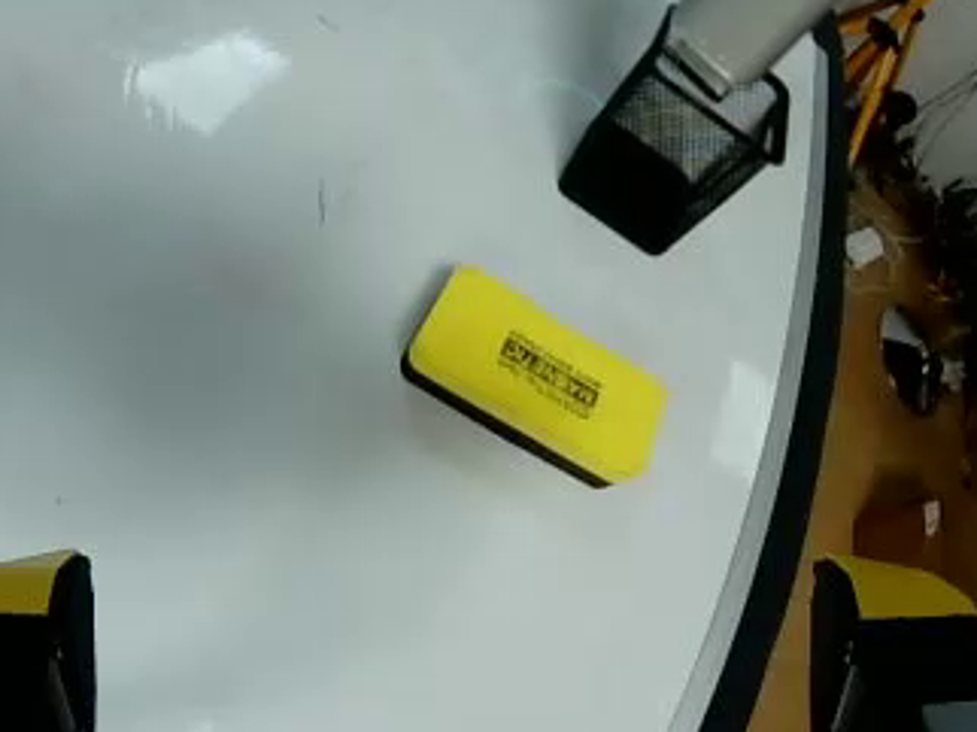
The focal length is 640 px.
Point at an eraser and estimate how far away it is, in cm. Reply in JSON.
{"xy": [535, 375], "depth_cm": 26.7}
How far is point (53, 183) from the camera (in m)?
0.245
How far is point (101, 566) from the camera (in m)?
0.190
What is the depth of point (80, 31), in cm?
28.4
